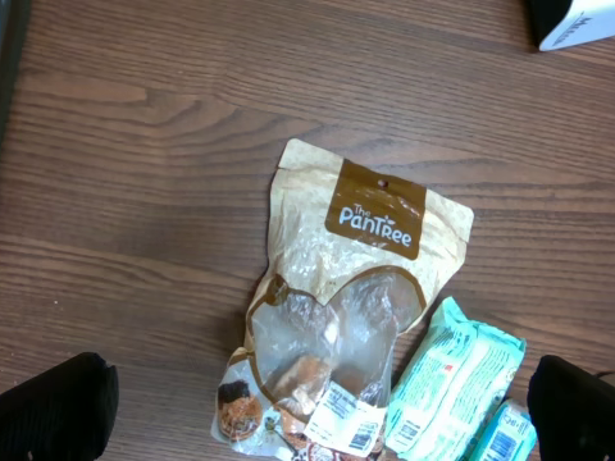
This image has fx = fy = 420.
Left/right offset of the teal packet @ x=467, y=360 with respect to the end effector in m? right: 0.113
In the wrist camera image, what side-to-side and up-down translation aligns the tool tip with the white barcode scanner @ x=572, y=23 in m? right: 0.185, up: 0.076
If the gripper were to line up with the tan Pantree snack bag @ x=369, y=234, would it shift left or right? right
Give me the range from the camera to the tan Pantree snack bag @ x=369, y=234. [m] Just the number. 0.285
Tell me how much farther the gripper must advance to line up with the white barcode scanner @ x=572, y=23. [m] Just the number. 0.255
